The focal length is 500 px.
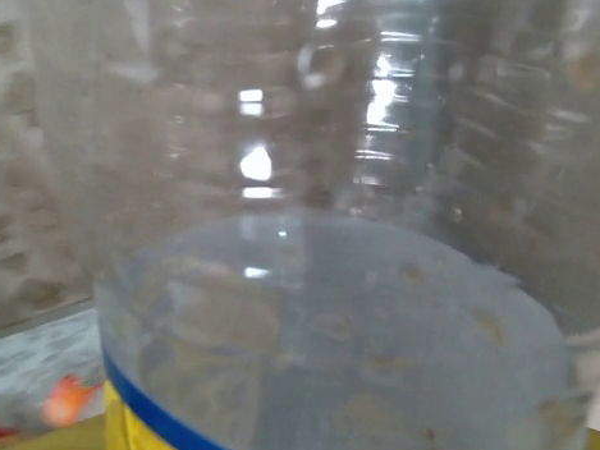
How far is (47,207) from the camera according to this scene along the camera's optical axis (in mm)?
626

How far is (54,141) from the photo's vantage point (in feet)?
1.789

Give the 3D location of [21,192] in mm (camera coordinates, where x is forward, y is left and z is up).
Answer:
(602, 340, 40)

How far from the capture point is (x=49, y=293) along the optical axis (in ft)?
2.354

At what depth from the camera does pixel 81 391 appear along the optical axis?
0.553m

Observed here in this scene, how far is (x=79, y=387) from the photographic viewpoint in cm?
55.6

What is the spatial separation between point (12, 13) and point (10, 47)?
35 millimetres

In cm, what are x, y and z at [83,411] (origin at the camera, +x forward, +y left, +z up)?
(54.1, 23.6, -20.3)

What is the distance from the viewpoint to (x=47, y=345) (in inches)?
26.51

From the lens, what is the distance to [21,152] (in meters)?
0.570

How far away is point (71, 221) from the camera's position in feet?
2.114

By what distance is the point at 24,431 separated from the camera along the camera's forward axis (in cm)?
56.2

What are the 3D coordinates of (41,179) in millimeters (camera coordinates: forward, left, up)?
(599, 313, 55)
